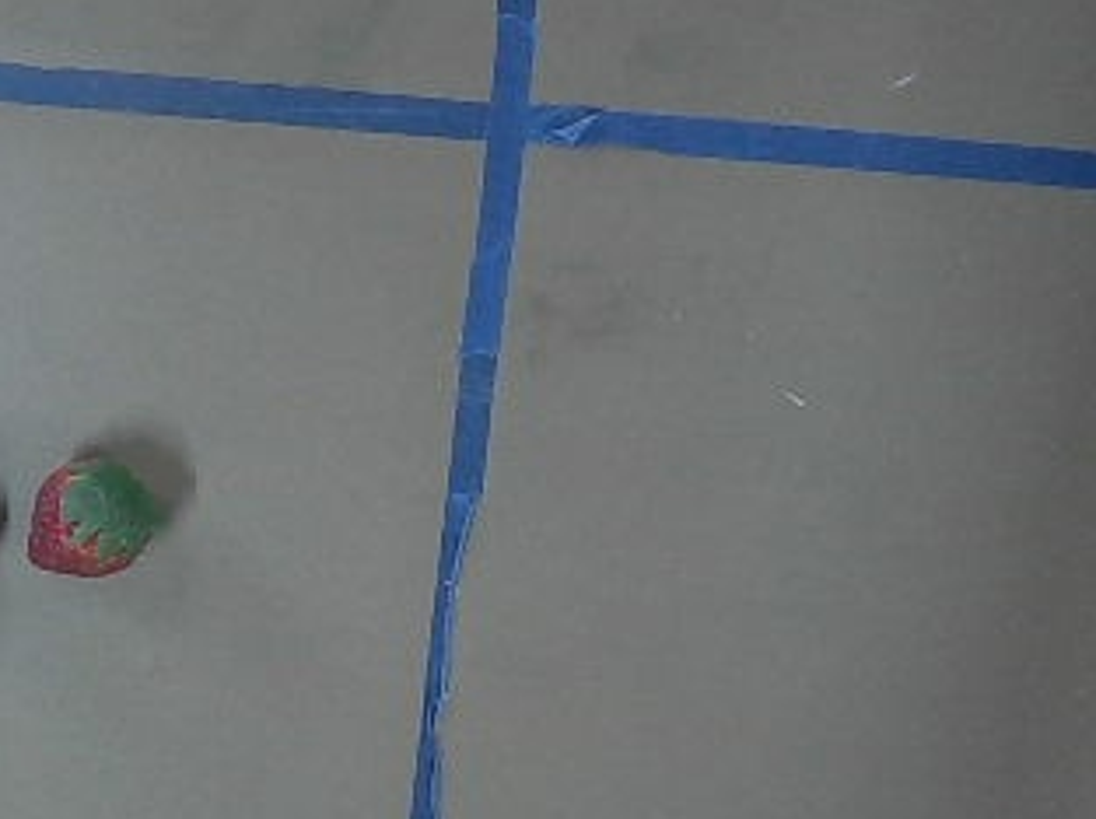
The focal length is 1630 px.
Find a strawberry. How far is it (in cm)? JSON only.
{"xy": [92, 519], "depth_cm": 41.5}
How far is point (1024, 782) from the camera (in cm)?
48.1
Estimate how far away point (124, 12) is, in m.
0.407
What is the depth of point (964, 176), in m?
0.428
